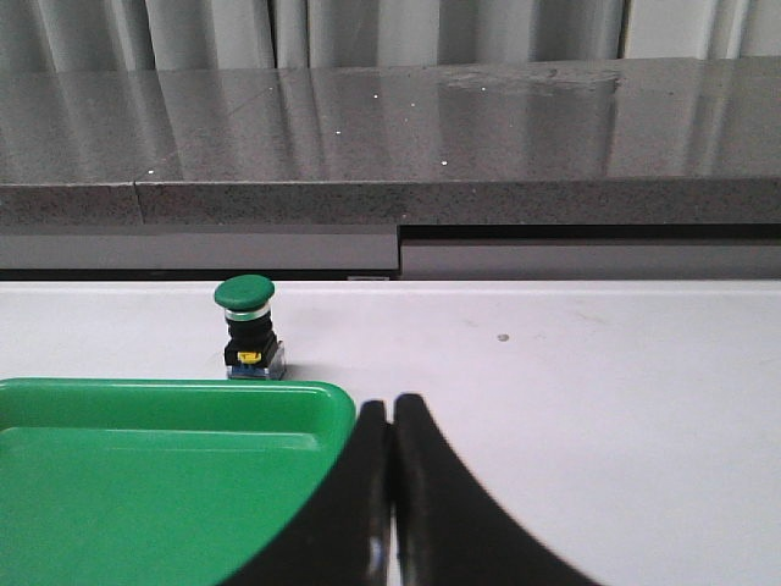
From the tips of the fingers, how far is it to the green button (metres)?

Around 0.286 metres to the green button.

